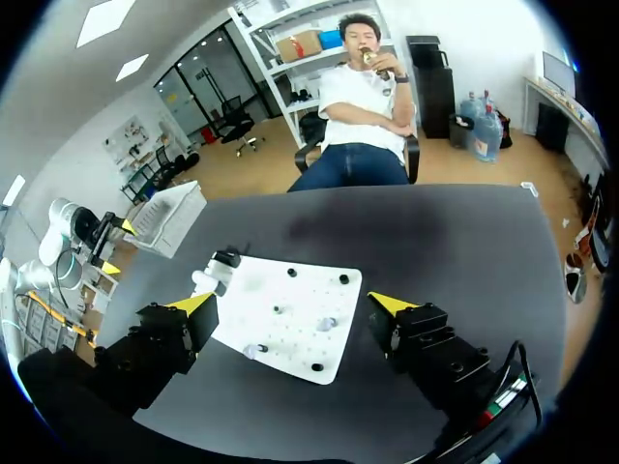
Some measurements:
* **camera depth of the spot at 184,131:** 421.9cm
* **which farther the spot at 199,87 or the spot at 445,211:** the spot at 199,87
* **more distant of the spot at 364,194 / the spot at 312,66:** the spot at 312,66
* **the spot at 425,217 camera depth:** 28.3cm
